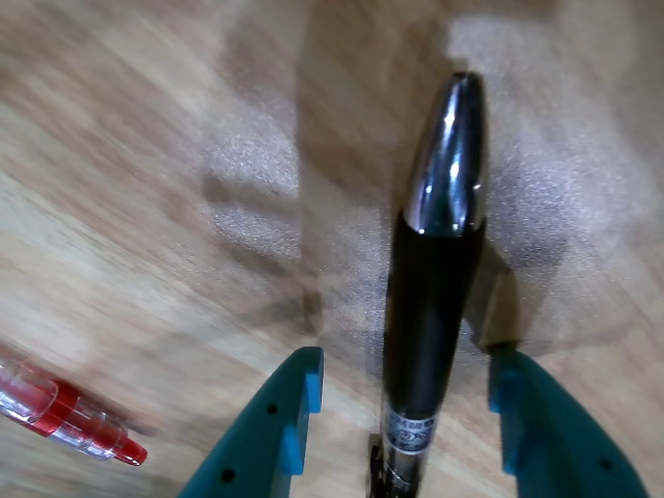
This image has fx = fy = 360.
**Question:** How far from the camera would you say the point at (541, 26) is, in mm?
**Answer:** Roughly 75 millimetres from the viewpoint.

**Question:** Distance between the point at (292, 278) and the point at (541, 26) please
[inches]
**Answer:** 3.5 inches or so.

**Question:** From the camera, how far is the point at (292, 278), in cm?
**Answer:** 11.9 centimetres or so.

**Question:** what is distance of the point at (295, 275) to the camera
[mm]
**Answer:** Roughly 118 millimetres.

